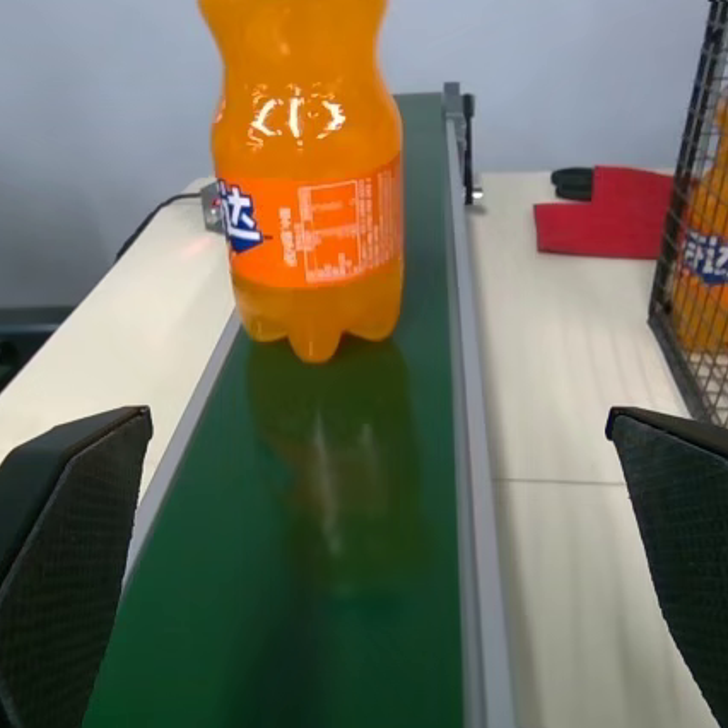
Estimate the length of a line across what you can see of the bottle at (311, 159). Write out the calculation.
Actual size ≈ 6.3 cm
Edge pixels: (214, 166), (400, 153)
Apparent size = √((400 − 214)² + (166 − 153)²) = 186 px
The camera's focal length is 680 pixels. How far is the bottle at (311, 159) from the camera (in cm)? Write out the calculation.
Distance from the camera = focal length × actual size / apparent size = 680 × 6.3 / 186 = 23.0 cm
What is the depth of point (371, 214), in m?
0.223
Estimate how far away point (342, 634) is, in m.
0.146
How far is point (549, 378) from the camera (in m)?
0.343
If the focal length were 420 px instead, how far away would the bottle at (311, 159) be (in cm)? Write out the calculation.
Distance from the camera = focal length × actual size / apparent size = 420 × 6.3 / 186 = 14.2 cm
